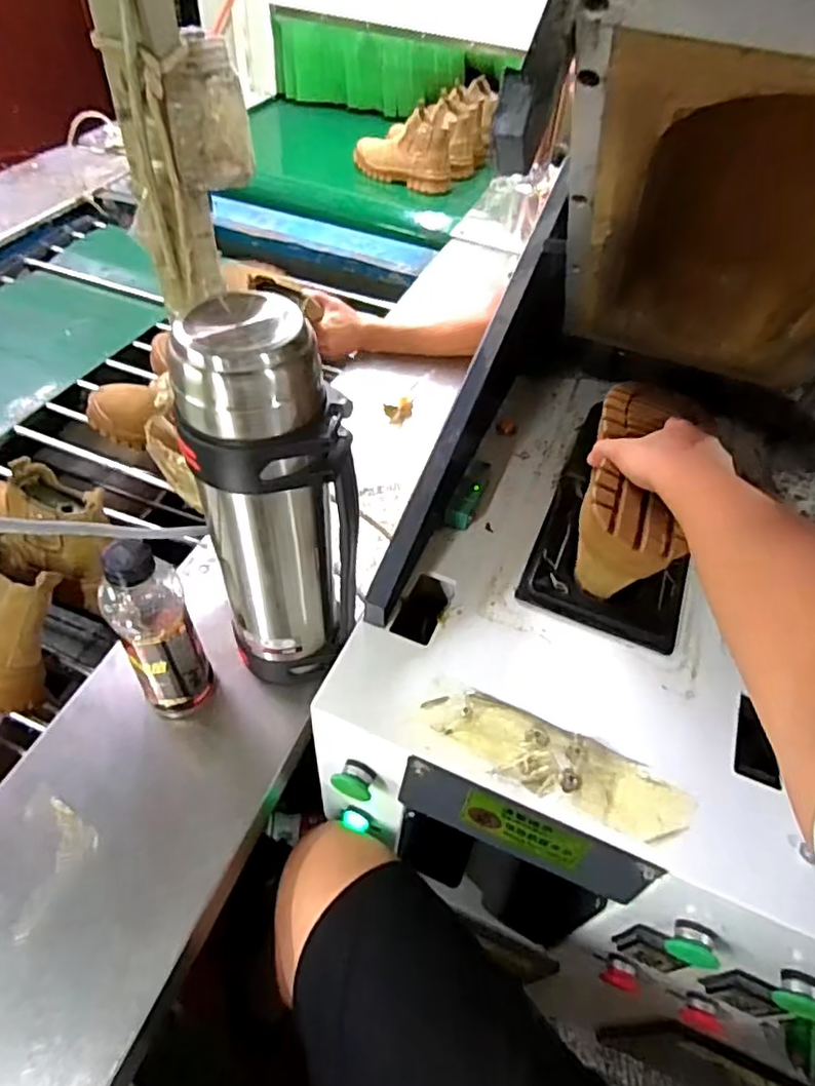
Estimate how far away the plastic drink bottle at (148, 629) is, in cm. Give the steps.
Edges: (116, 541), (185, 714)
Physical size ≈ 17.7 cm
Size in the image = √((185 − 116)² + (714 − 541)²) = 186 px
Focal length ≈ 630 px
Distance = focal length × physical size / size in the image = 630 × 17.7 / 186 = 60.0 cm
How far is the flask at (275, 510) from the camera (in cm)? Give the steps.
Edges: (223, 293), (330, 665)
Physical size ≈ 34.4 cm
Size in the image = √((330 − 223)² + (665 − 293)²) = 387 px
Distance = focal length × physical size / size in the image = 630 × 34.4 / 387 = 56.0 cm
